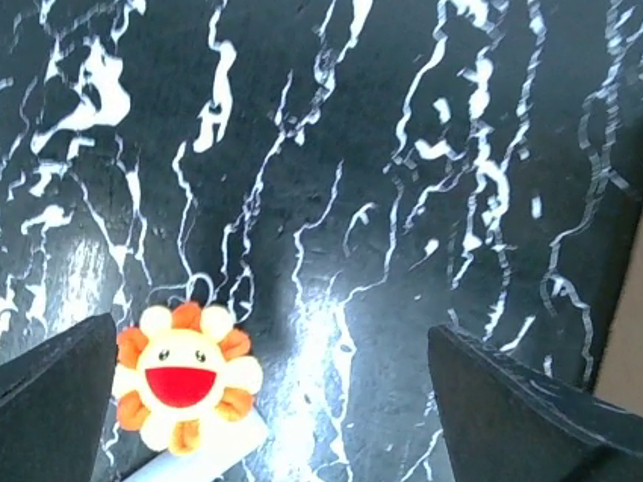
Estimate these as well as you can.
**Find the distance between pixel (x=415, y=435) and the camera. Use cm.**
29.3 cm

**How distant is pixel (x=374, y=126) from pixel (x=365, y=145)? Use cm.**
1.1 cm

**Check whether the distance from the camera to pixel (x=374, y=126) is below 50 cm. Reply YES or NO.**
YES

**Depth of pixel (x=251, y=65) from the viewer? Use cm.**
28.1 cm

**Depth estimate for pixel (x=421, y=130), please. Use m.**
0.297 m

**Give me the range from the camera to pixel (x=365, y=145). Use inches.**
11.5 in

